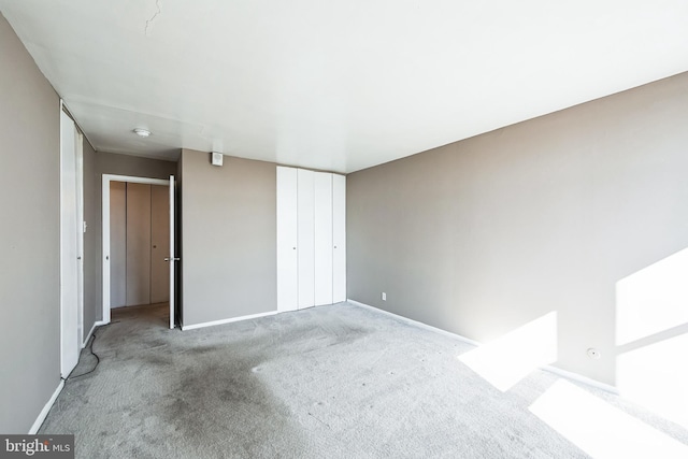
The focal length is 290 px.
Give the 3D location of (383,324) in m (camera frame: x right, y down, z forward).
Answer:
(0.57, 1.37, 4.12)

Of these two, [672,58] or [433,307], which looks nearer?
[672,58]

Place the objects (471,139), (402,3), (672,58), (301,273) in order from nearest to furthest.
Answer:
(402,3)
(672,58)
(471,139)
(301,273)

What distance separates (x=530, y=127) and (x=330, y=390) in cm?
312

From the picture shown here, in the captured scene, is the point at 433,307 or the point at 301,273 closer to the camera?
the point at 433,307

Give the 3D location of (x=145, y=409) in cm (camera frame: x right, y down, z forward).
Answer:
(-147, 133, 212)

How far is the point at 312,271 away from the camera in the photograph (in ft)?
16.6

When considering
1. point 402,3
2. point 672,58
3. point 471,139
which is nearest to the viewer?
point 402,3

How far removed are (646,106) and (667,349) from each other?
183cm

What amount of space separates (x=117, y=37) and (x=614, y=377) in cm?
428

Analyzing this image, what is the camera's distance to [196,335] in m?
3.64

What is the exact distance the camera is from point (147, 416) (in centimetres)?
203

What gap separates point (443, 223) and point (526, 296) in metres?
1.24

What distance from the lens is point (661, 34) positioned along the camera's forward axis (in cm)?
166

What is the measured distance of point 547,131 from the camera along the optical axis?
273cm

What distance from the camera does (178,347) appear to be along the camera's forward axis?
3262mm

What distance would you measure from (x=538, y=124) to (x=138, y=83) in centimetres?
353

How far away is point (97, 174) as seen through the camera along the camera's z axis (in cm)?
396

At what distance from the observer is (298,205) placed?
491 centimetres

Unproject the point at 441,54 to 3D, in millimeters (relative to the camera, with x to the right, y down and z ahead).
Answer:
(622, -1121, 1825)

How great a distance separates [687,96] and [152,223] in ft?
22.5

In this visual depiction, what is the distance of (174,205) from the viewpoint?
4.16 metres

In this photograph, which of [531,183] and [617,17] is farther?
[531,183]
